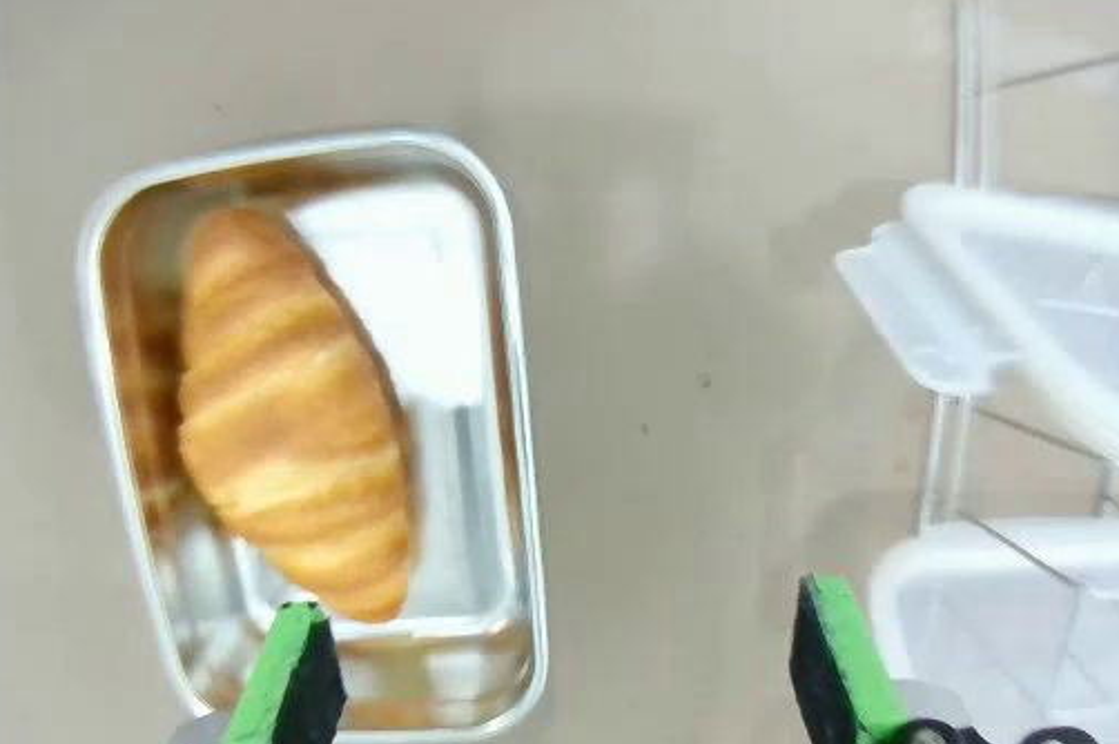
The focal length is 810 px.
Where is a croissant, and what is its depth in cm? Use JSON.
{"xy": [295, 455], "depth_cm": 23.3}
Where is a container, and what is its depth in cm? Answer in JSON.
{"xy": [404, 217], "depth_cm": 26.1}
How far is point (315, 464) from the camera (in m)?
0.236
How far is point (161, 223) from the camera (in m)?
0.229
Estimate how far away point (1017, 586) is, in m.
0.243
